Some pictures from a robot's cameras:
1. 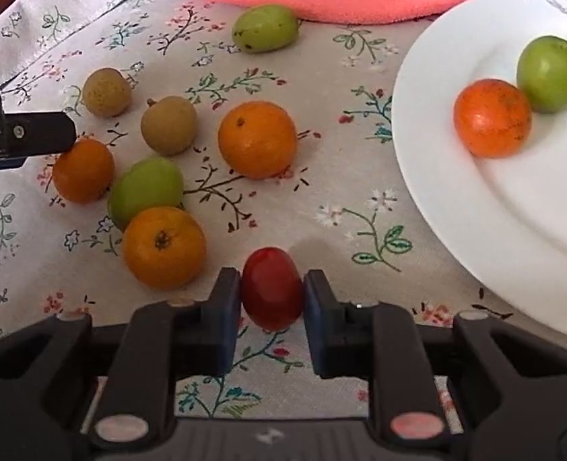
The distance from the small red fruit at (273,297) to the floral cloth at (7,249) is 168 millimetres.
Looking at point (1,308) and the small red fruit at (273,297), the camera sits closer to the small red fruit at (273,297).
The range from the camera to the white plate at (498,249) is 161 millimetres.
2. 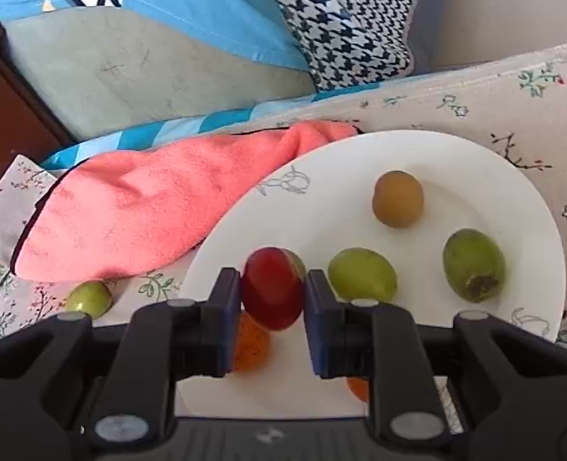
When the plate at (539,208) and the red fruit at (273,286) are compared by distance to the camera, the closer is the red fruit.
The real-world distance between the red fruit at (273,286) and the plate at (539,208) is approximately 152 millimetres.
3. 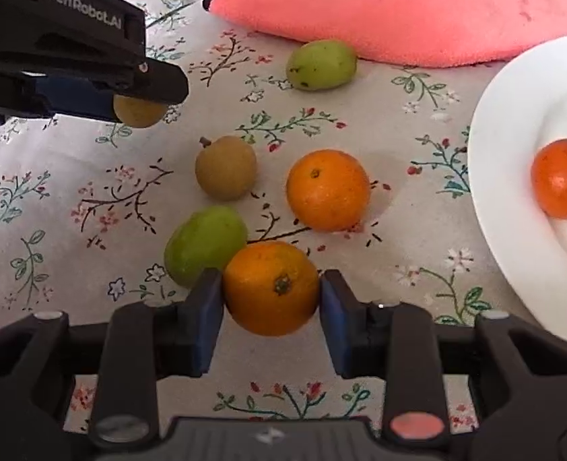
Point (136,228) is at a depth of 229 millimetres.
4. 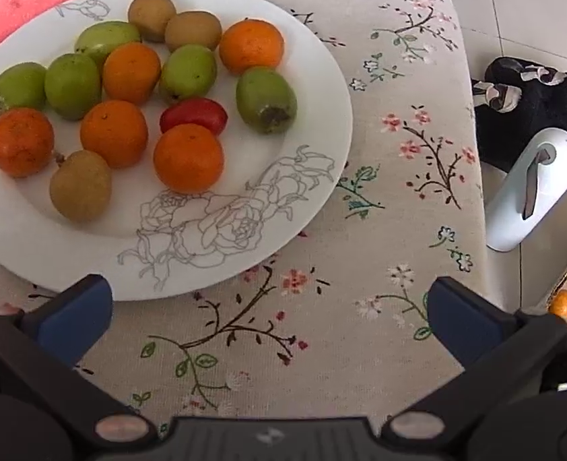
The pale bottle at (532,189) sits 472 millimetres from the camera.
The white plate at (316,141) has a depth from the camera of 228 millimetres.
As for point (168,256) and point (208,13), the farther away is point (208,13).
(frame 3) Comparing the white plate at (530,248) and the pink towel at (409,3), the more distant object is the pink towel.
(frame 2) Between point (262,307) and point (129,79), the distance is 384 millimetres.
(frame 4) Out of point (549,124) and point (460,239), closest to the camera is point (460,239).
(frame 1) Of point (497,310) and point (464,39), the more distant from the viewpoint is point (464,39).
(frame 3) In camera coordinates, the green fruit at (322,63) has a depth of 245 millimetres.
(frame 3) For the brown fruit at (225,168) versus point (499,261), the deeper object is the brown fruit at (225,168).
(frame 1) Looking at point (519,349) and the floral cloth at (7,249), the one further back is the floral cloth at (7,249).
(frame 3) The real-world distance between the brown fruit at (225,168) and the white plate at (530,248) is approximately 129 millimetres.
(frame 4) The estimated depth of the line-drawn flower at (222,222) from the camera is 206 millimetres.
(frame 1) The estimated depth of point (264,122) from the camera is 199 millimetres.
